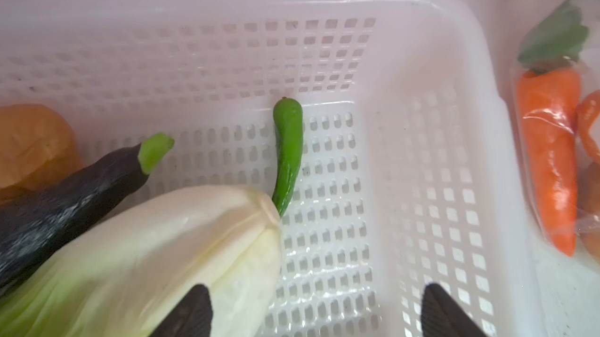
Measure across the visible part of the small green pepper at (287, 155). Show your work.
Real size: about 7.3 cm
Opposite edges: (287, 207), (288, 98)
Apparent size = sqrt((288 - 287)^2 + (207 - 98)^2) = 109 px
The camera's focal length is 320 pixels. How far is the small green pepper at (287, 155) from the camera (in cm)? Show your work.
Distance from the camera = focal length * real size / apparent size = 320 * 7.3 / 109 = 21.4 cm
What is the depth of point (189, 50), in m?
0.17
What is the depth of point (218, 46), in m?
0.17
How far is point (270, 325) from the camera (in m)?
0.23
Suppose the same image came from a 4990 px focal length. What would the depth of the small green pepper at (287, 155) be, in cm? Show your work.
Distance from the camera = focal length * real size / apparent size = 4990 * 7.3 / 109 = 334.2 cm
